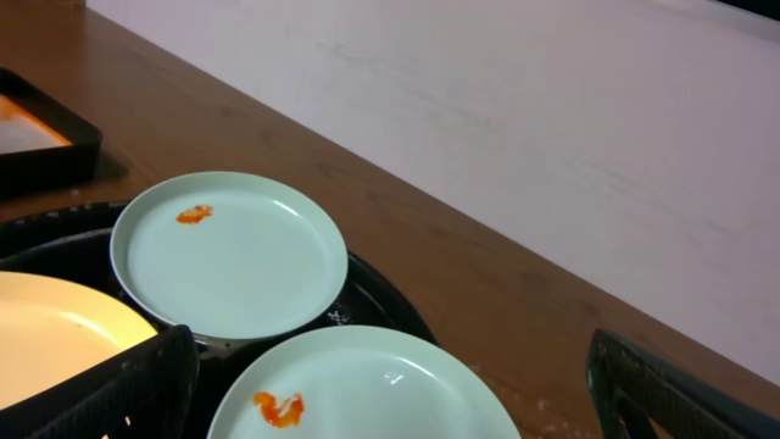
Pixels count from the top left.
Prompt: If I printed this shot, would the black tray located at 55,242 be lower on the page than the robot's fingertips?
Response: no

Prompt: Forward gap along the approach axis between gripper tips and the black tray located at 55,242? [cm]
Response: 18.9

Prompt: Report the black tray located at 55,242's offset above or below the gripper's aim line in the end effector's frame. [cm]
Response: down 6.9

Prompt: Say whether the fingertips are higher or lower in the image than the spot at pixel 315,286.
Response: lower

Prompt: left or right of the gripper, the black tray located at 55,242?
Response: left

